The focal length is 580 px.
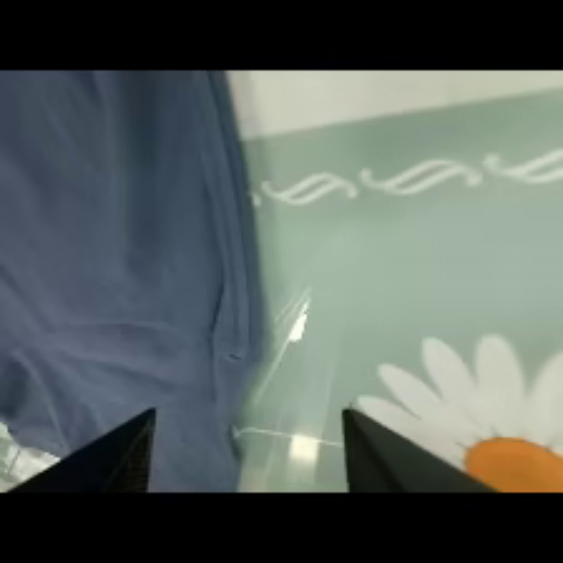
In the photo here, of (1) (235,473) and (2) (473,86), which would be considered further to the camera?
(1) (235,473)

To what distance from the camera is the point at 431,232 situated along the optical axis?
18.3 cm

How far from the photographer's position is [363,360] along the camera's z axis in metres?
0.23

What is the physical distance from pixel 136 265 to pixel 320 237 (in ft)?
0.31

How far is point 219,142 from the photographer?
20.2 centimetres

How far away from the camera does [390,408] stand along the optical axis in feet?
0.79

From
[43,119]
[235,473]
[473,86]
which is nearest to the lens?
[473,86]

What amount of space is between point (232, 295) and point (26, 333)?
0.17 m

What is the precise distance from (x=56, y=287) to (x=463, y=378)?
0.20 metres

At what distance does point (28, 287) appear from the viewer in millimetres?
315

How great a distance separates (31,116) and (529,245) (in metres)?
0.19

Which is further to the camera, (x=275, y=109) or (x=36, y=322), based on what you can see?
(x=36, y=322)

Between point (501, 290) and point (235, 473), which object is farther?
point (235, 473)

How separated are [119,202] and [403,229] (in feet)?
0.39

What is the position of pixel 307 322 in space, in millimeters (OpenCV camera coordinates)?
(25, 4, 231)

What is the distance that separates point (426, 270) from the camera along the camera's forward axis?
7.55 inches

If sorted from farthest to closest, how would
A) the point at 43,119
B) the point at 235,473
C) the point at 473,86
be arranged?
1. the point at 235,473
2. the point at 43,119
3. the point at 473,86

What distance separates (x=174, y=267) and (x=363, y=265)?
0.281ft

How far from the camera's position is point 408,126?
0.548ft

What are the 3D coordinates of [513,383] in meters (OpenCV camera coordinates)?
(0.095, 0.025, 0.203)

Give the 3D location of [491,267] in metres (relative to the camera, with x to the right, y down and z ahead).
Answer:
(0.077, -0.014, 0.180)

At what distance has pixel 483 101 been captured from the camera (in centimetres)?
15.4

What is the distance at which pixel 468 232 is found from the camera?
17.7 cm
